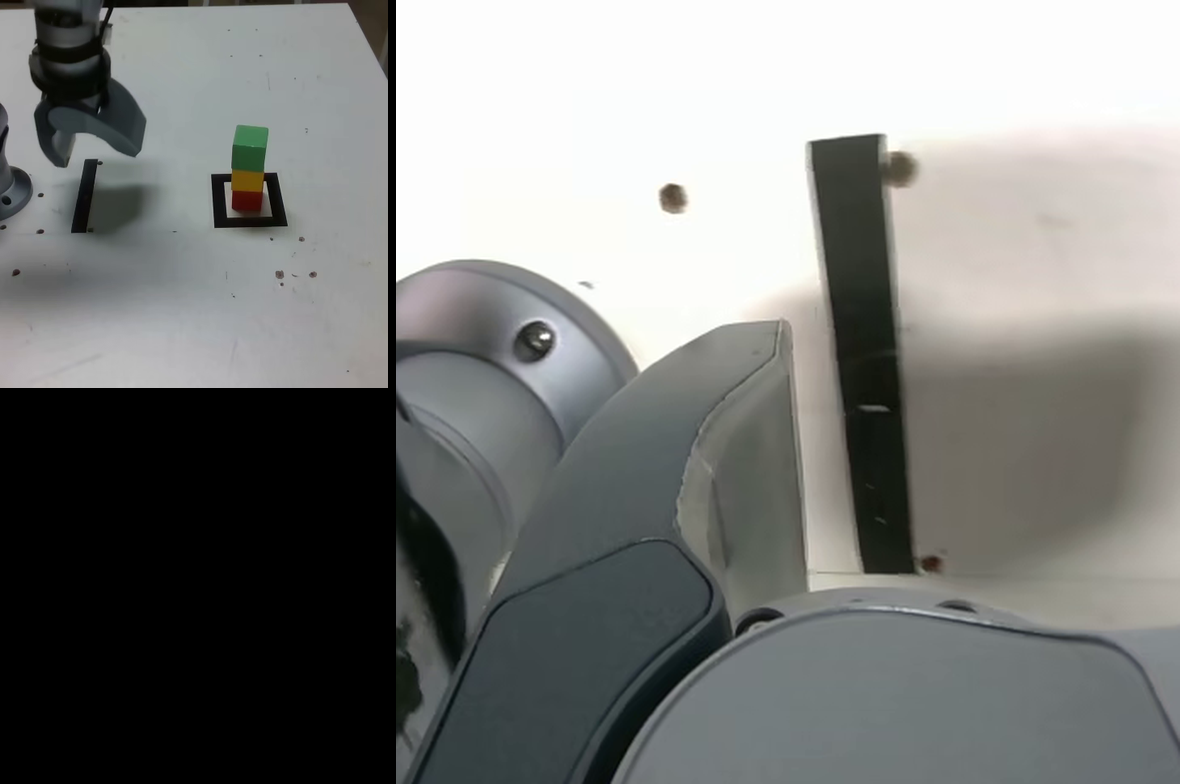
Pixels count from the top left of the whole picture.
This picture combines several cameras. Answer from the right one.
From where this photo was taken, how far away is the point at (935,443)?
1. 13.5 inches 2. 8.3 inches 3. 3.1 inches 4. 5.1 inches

2

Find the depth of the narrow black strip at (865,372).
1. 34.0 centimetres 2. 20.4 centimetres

2

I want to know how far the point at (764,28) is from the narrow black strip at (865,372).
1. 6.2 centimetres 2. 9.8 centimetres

2

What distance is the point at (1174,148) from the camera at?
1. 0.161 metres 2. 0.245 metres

1

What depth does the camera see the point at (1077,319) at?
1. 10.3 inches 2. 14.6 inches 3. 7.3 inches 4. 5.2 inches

3

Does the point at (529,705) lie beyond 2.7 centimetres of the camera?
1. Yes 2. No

1

